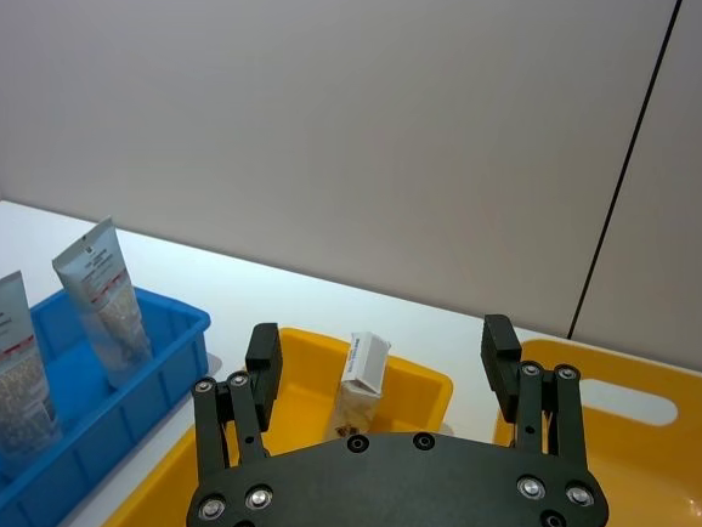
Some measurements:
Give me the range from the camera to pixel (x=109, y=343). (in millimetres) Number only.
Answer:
445
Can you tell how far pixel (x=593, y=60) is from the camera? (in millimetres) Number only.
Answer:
427
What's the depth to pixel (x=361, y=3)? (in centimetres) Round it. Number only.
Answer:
47
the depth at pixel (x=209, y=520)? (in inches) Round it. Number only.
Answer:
4
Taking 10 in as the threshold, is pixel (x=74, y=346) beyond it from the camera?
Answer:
Yes
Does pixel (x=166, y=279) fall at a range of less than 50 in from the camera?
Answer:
Yes
